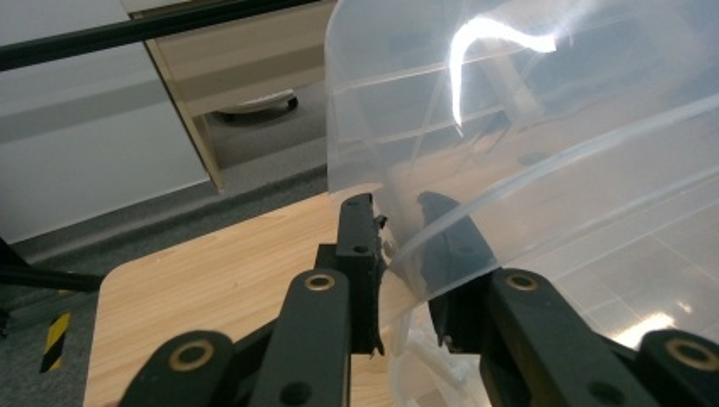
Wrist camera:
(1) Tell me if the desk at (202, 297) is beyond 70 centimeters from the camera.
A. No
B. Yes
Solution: A
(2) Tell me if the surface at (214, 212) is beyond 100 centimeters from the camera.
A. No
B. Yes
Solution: B
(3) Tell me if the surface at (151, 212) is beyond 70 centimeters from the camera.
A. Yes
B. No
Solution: A
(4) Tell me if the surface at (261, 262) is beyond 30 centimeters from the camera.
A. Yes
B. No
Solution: A
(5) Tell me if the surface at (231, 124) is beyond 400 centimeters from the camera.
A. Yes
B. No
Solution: B
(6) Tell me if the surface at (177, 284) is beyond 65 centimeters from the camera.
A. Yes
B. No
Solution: B
